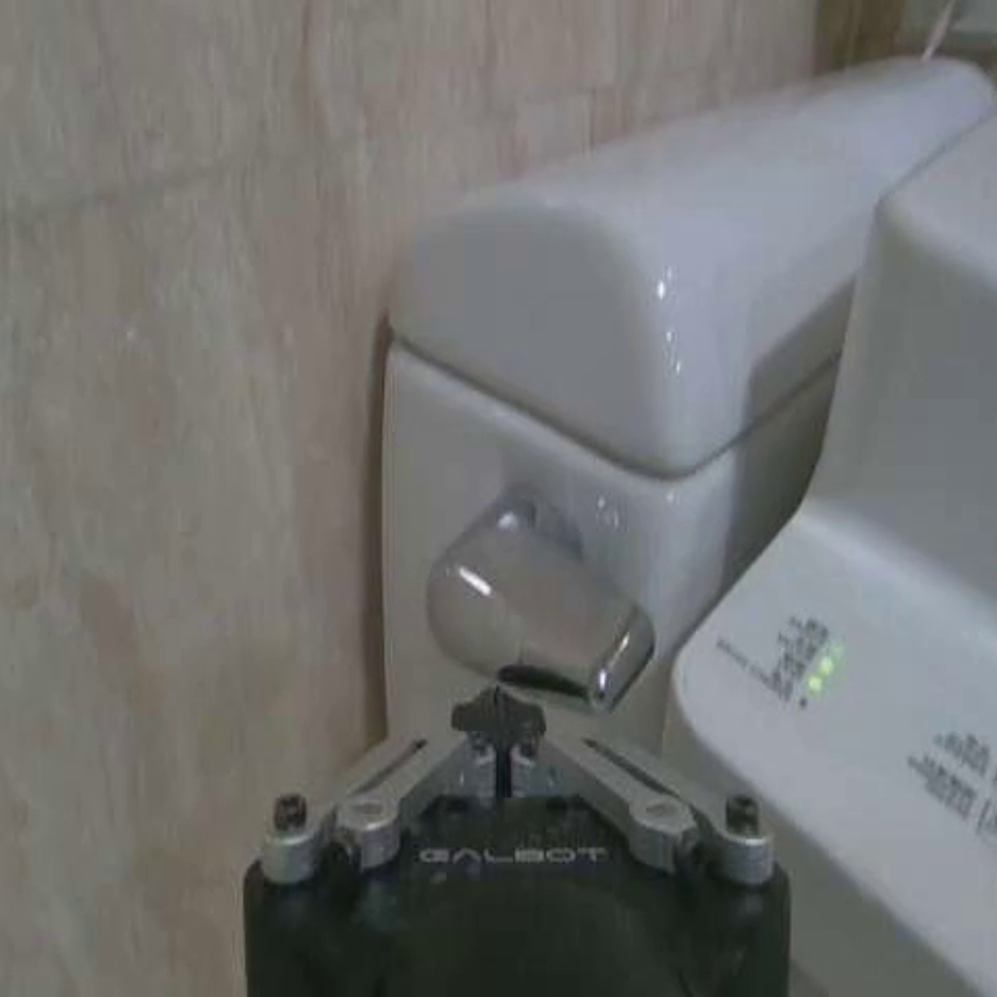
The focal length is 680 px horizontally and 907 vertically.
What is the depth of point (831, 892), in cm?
14.0
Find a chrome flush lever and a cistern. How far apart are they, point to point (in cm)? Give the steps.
Chrome flush lever: pixel (541, 613), depth ~ 21.5 cm
Cistern: pixel (671, 312), depth ~ 20.9 cm
Difference in the image plane ~ 8.1 cm
Depth difference = 21.5 - 20.9 = 0.6 cm
Total distance = sqrt(difference in the image plane**2 + depth difference**2) = sqrt(8.1**2 + 0.6**2) = 8.1 cm
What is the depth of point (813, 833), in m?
0.141
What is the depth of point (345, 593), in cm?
34.8
